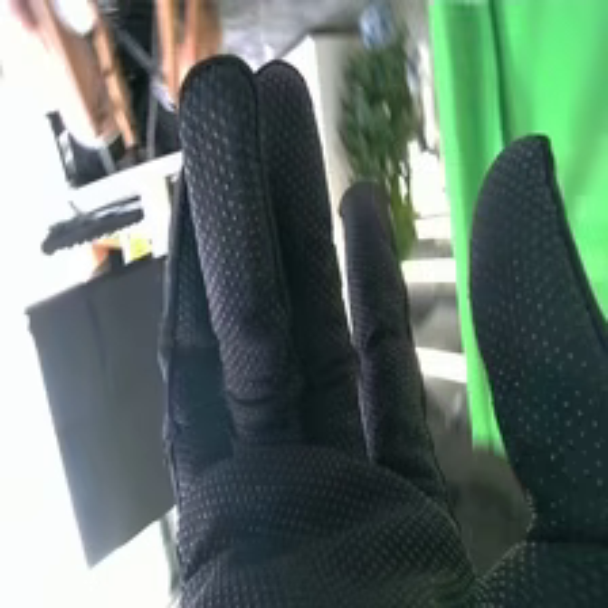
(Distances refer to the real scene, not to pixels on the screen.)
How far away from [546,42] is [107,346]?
130.5 centimetres

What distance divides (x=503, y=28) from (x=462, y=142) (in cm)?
23.3

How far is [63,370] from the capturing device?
654 millimetres

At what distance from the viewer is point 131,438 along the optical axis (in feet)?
2.376

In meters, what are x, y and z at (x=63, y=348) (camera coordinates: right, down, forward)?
(-0.524, 0.057, 0.654)

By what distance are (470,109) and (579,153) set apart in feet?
1.092

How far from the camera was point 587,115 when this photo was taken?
91.6cm

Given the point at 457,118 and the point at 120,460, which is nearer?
the point at 120,460

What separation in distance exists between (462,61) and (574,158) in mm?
392

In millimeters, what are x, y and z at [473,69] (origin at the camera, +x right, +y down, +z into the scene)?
(596, -469, 1089)

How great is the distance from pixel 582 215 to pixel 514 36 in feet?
1.312

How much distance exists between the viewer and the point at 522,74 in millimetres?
993

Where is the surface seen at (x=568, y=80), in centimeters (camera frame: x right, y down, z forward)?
(79.0, -37.7, 91.8)

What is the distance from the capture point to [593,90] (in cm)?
89.3

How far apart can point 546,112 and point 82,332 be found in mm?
1364

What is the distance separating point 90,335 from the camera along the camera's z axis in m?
0.680

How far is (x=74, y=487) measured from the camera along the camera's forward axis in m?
0.664

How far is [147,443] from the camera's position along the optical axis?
0.743 m

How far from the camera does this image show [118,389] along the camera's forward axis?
27.88 inches

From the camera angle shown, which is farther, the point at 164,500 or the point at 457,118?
the point at 457,118
